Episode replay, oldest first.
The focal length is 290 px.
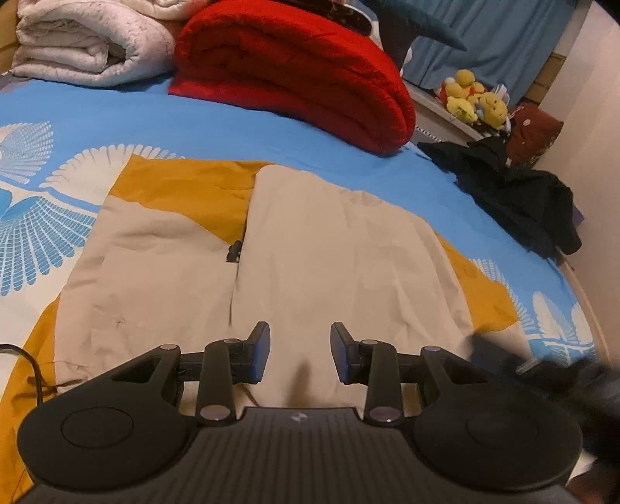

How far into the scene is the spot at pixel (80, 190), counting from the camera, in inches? 10
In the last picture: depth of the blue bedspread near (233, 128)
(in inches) 19
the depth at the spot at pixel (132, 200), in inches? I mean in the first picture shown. 10
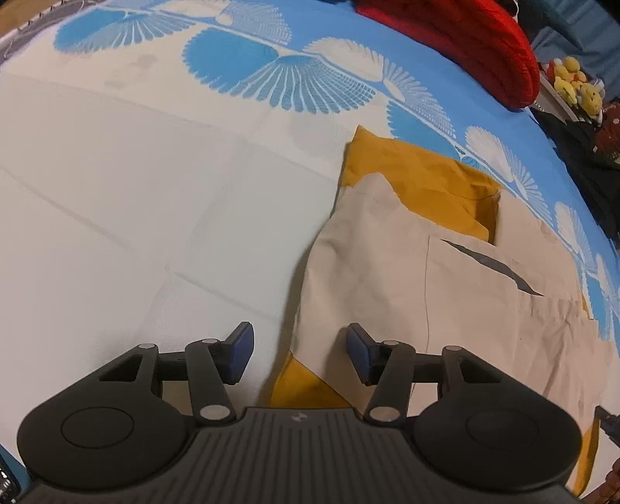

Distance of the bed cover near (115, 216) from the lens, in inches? 8
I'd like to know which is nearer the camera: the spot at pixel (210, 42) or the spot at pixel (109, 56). spot at pixel (109, 56)
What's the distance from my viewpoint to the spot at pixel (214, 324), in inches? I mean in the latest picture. 8
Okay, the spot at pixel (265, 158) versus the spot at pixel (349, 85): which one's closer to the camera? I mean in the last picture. spot at pixel (265, 158)
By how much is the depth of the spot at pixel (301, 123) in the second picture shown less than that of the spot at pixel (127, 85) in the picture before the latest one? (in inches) 8
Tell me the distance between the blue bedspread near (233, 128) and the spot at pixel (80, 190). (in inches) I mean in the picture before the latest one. 12
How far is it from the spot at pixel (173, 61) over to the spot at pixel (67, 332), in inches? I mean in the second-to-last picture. 25
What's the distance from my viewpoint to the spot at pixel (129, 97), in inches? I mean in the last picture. 9
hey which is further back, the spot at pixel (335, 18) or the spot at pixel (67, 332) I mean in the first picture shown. spot at pixel (335, 18)
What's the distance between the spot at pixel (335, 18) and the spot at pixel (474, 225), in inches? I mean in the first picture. 24
